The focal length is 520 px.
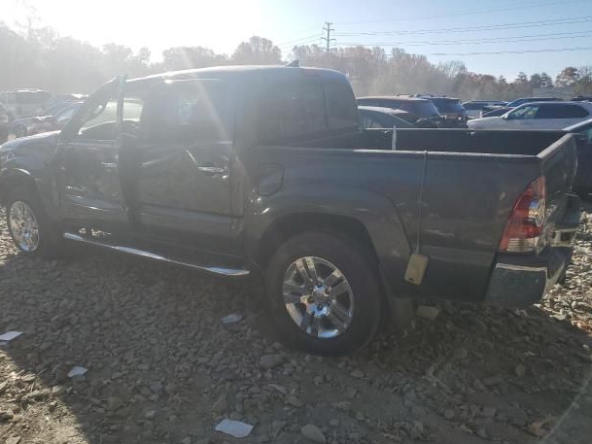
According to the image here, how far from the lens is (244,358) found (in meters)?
3.65

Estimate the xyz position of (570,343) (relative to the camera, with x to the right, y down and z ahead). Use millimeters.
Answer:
(1986, 880, 3766)

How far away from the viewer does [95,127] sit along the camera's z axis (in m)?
5.31

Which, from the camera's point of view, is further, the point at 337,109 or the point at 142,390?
the point at 337,109

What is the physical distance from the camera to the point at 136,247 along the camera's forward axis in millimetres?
4664

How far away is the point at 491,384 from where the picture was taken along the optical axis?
328 cm

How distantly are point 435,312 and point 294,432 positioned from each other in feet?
4.35

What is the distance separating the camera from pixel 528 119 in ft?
45.0

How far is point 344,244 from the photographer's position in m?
3.36

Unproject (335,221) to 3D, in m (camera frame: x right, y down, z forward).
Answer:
(0.27, -0.01, 3.47)

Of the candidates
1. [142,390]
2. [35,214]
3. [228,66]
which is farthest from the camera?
[35,214]

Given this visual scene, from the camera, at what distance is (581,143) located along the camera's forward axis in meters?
8.58

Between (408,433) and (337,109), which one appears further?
(337,109)

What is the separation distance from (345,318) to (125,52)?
7646cm

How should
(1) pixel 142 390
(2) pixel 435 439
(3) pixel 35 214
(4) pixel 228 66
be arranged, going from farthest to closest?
(3) pixel 35 214 → (4) pixel 228 66 → (1) pixel 142 390 → (2) pixel 435 439

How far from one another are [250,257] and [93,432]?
5.17 feet

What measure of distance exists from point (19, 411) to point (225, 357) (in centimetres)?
130

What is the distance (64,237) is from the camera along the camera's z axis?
5377mm

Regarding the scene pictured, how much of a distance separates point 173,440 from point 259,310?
165 centimetres

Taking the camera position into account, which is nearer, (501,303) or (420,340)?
(501,303)

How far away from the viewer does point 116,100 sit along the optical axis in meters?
4.83

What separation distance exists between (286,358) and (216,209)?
124cm

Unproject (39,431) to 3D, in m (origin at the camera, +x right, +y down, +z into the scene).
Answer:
(-1.45, 1.19, 2.91)
